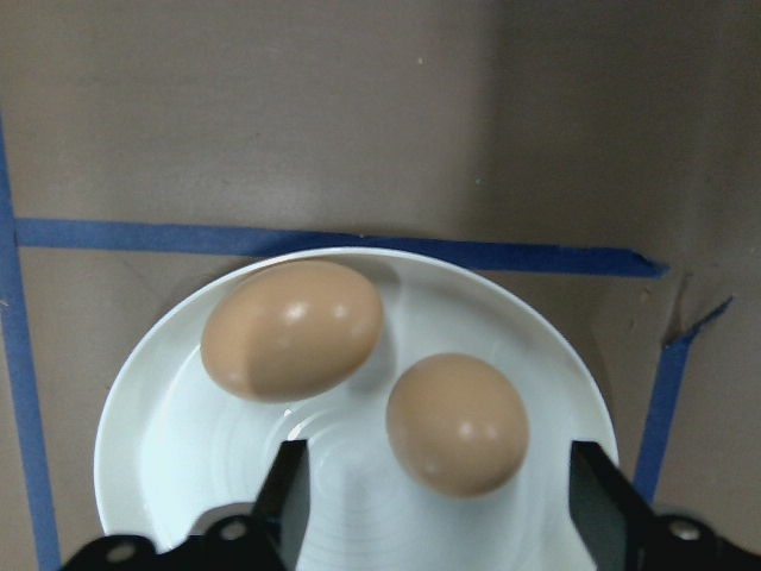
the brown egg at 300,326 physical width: 39 mm
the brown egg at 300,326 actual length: 56 mm
